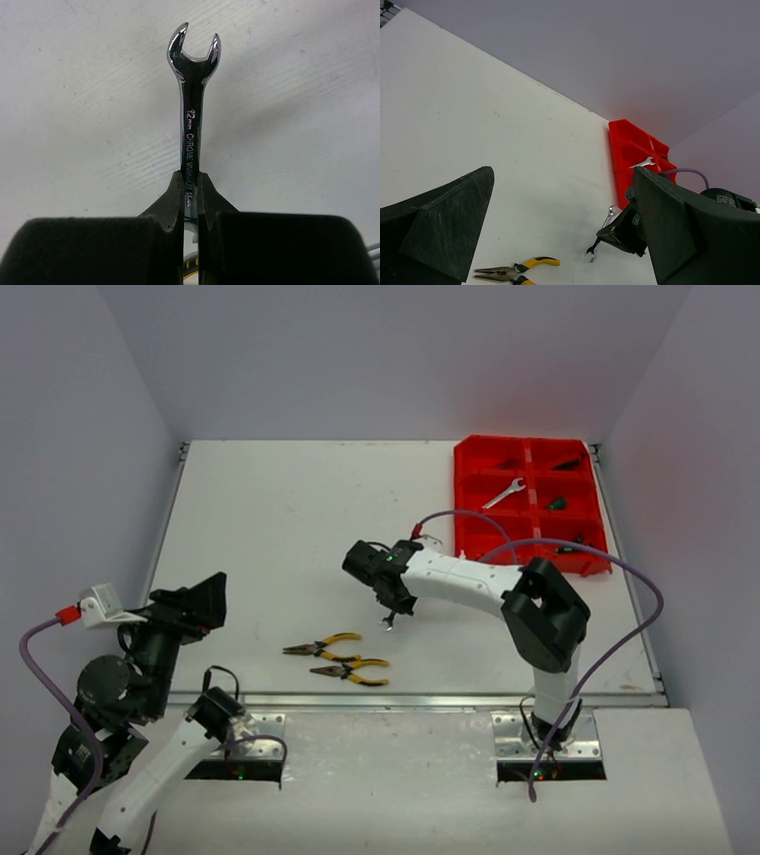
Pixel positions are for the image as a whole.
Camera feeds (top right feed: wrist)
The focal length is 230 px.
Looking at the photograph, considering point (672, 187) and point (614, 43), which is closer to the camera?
point (672, 187)

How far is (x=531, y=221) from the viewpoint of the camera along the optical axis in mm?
492

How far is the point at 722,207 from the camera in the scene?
0.259 ft

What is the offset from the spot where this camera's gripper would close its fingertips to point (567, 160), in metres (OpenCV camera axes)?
(-0.005, 0.027, 0.525)

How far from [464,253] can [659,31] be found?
0.76 metres

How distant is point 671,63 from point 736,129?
1.355 ft

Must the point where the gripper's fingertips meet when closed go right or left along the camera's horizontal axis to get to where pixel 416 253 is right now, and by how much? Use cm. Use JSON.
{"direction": "left", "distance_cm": 4.6}

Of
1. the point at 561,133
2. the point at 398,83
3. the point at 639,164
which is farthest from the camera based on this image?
the point at 639,164

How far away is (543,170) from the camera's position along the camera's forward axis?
0.60 meters

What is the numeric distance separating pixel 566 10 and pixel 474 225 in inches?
25.89

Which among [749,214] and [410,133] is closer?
[749,214]

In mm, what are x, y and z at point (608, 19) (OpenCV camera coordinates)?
(104, -359, 654)

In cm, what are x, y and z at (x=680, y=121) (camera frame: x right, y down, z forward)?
(47.0, -10.4, 99.4)

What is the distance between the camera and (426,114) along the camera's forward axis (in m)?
0.48

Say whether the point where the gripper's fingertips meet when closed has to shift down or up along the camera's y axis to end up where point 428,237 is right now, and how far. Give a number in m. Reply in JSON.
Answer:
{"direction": "down", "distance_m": 0.017}

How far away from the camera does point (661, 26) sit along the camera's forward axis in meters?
0.68

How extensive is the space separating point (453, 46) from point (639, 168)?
0.69 metres

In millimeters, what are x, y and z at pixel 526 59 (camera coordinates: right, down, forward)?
(-145, -275, 740)

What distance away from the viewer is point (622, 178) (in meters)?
0.73

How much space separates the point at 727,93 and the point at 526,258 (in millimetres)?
920

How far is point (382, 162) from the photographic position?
382mm

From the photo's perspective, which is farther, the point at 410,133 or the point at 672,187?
the point at 410,133

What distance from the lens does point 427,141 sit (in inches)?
17.62

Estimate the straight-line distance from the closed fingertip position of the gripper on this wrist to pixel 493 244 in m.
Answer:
0.34

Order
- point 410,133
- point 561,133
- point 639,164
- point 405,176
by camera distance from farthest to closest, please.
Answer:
1. point 639,164
2. point 561,133
3. point 410,133
4. point 405,176

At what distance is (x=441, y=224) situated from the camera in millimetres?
92

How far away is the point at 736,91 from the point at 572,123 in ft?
2.14
